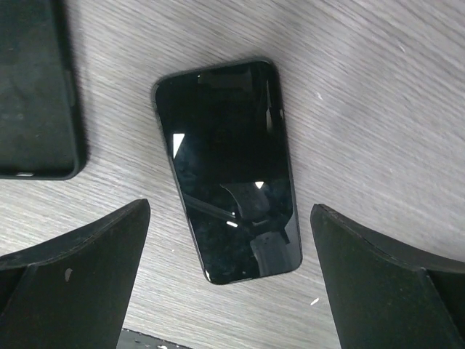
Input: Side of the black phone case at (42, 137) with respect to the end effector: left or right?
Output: left
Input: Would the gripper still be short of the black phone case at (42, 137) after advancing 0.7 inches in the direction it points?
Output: yes
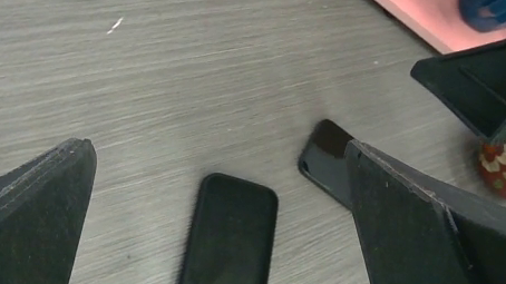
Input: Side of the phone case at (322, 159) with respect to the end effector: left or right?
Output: right
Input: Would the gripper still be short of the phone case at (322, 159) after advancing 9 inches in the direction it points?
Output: no
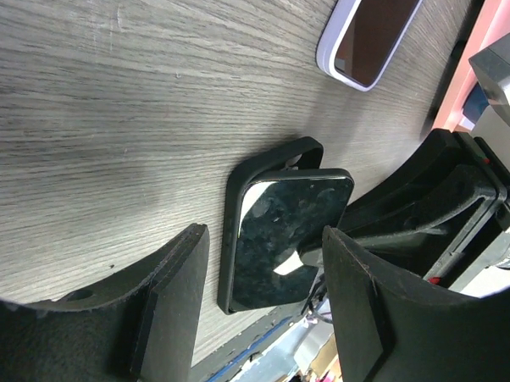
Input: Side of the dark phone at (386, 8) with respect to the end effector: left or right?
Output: right
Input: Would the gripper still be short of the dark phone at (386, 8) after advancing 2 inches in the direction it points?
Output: yes
